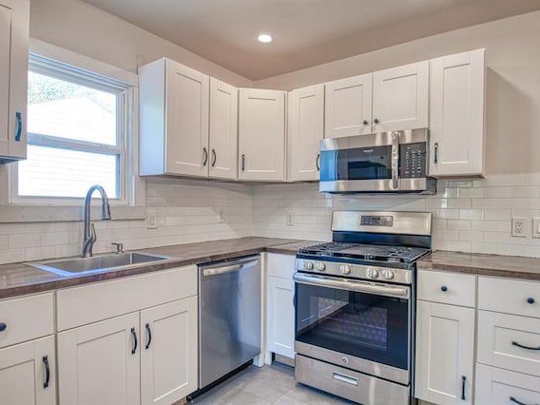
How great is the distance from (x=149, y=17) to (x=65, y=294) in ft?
6.02

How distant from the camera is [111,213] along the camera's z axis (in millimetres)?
2331

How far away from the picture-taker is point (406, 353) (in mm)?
1995

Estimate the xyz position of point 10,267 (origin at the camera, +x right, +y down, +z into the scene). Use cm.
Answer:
(-131, 33, 179)

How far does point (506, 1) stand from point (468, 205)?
4.23 ft

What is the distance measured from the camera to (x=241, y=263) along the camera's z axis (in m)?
2.45

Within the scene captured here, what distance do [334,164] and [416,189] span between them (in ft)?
2.04

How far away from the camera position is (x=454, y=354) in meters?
1.93

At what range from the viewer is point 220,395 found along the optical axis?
229cm

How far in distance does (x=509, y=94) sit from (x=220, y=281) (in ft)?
7.50

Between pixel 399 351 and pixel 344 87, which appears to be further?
pixel 344 87

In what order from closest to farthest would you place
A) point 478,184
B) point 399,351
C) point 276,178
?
point 399,351
point 478,184
point 276,178

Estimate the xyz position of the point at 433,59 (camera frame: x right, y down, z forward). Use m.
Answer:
(1.10, -0.97, 2.35)

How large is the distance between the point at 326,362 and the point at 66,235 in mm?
1808

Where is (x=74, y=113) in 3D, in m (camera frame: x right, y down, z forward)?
(-1.25, -0.57, 2.26)

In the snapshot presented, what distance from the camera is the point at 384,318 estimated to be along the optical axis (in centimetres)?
206

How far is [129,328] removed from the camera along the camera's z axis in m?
1.81

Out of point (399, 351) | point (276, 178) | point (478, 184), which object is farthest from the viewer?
point (276, 178)

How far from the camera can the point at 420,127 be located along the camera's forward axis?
231cm

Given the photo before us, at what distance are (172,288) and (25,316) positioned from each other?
0.73 metres

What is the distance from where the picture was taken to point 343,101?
264 cm

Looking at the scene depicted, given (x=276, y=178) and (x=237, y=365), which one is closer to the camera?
(x=237, y=365)
